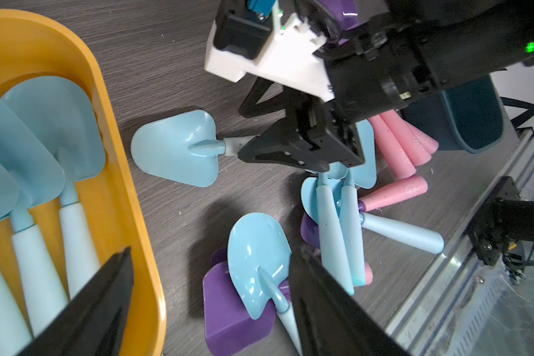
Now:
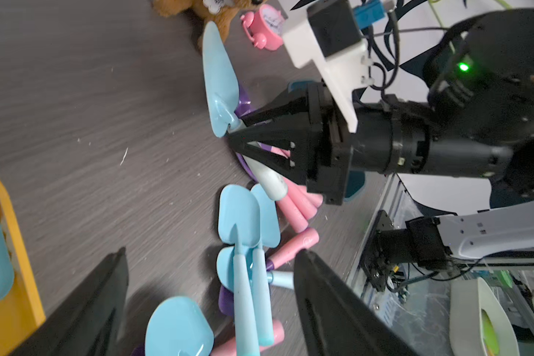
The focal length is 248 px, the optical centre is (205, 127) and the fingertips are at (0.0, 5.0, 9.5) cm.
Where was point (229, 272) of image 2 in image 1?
[312, 202]
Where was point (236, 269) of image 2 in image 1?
[321, 201]
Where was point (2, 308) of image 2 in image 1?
[96, 185]
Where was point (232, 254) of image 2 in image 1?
[315, 185]
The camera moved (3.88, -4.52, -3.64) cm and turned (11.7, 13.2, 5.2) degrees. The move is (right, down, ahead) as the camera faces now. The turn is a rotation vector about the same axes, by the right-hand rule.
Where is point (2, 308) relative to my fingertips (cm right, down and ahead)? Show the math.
Match in image 1: (96, 185)
Lens distortion: small, but non-square pixels can throw off triangulation
Depth ≈ 20.3 cm
Right of the camera ≈ -16.8 cm
Down from the camera ≈ 14.0 cm
From the fingertips = (right, down, depth) - fingertips = (-16.8, 14.0, 20.3) - (0.0, 5.0, 9.5) = (-16.8, 9.0, 10.8) cm
Would the fingertips close on that exact spot? no
